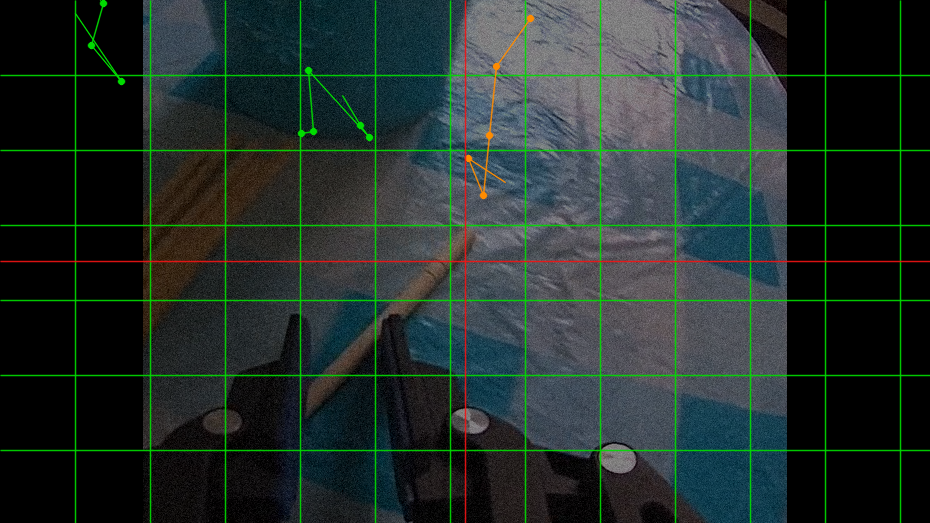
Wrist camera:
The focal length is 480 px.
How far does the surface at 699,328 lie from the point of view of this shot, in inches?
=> 6.1 in
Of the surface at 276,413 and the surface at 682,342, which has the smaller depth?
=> the surface at 276,413
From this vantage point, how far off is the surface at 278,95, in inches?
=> 5.9 in
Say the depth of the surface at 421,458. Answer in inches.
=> 3.0 in
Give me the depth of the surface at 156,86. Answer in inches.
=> 6.6 in
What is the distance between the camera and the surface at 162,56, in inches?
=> 7.0 in
